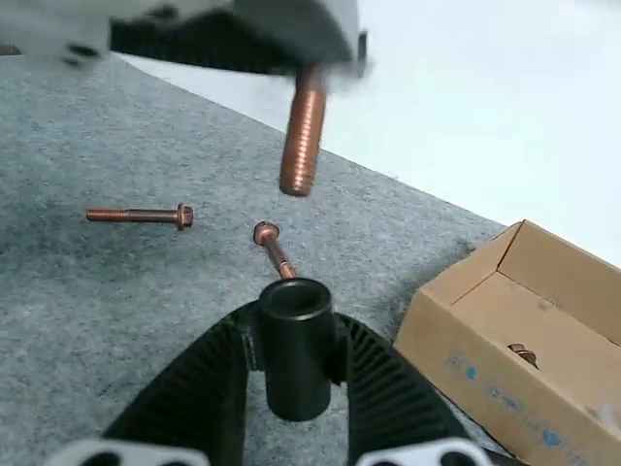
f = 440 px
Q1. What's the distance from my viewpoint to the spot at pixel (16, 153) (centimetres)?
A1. 38 centimetres

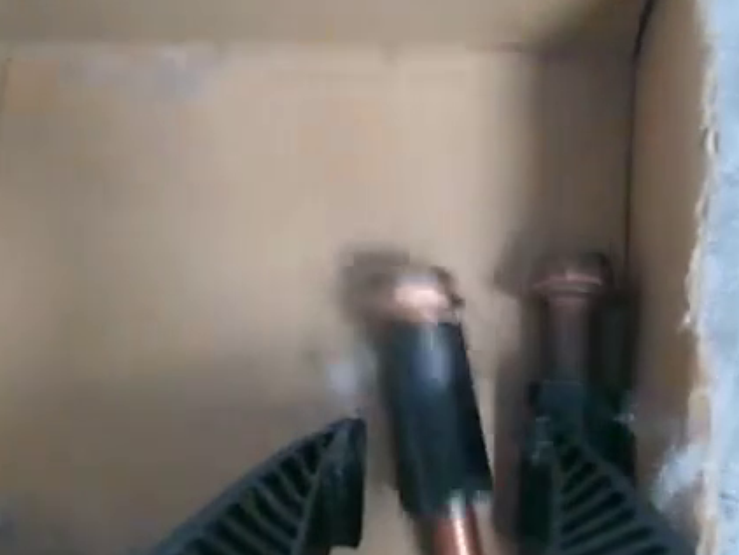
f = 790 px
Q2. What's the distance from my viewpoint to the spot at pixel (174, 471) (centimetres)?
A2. 18 centimetres

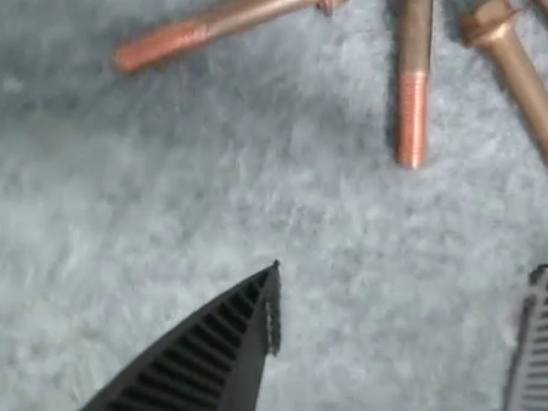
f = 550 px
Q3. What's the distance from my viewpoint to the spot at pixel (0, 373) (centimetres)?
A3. 18 centimetres

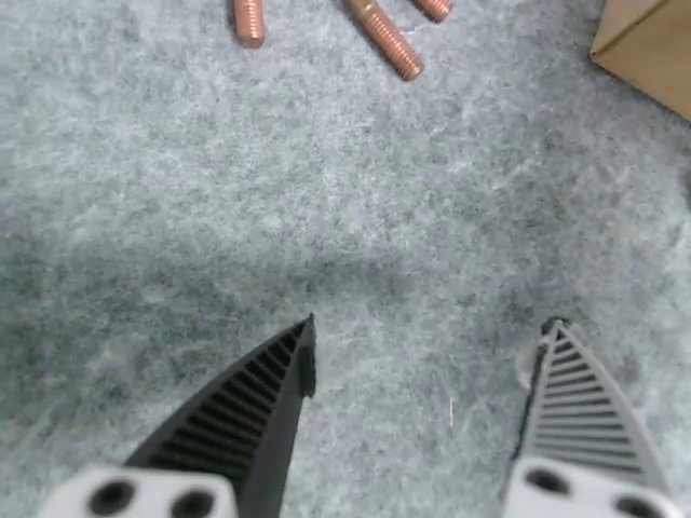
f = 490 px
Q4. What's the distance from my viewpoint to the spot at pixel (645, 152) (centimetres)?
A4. 21 centimetres

